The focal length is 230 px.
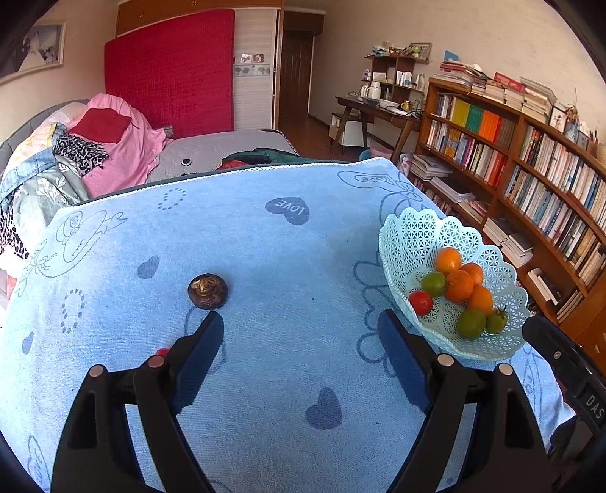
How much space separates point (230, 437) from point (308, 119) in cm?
512.7

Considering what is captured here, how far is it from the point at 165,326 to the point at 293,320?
131mm

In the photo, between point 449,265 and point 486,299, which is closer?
point 486,299

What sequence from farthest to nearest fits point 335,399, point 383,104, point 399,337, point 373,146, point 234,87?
point 234,87 > point 373,146 > point 383,104 > point 335,399 > point 399,337

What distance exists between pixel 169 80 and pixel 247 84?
1067mm

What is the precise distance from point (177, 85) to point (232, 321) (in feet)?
10.030

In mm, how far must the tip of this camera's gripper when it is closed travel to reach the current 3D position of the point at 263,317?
102

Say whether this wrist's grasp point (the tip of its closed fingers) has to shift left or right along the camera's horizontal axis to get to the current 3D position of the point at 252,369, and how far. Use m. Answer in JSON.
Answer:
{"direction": "left", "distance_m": 0.042}

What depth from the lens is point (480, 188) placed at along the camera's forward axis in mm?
1253

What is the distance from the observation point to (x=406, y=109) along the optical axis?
1745mm

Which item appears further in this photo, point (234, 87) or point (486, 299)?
point (234, 87)

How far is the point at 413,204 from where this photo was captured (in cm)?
38.5

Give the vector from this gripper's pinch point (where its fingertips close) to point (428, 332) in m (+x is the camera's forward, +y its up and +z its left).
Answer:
(0.018, -0.026, -0.096)

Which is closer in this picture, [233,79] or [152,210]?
[152,210]

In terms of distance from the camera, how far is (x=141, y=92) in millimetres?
1852

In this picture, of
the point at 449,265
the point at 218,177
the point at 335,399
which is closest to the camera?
the point at 335,399

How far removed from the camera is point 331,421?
0.500ft

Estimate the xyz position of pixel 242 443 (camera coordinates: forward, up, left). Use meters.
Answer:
(0.132, -0.151, 0.045)

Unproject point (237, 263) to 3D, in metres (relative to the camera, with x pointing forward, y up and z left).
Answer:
(0.266, -0.015, 0.074)

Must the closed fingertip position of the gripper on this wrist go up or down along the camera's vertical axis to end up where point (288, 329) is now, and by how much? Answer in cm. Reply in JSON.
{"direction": "down", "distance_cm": 4.0}

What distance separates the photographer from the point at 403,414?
0.497 ft

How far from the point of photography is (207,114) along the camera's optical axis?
2.357m

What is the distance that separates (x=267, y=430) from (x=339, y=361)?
0.292 feet

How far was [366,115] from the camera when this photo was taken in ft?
7.946

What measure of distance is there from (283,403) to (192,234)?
0.239m

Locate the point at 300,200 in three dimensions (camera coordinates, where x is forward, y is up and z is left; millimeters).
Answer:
(372, 81, 1)

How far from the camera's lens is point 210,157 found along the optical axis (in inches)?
55.07
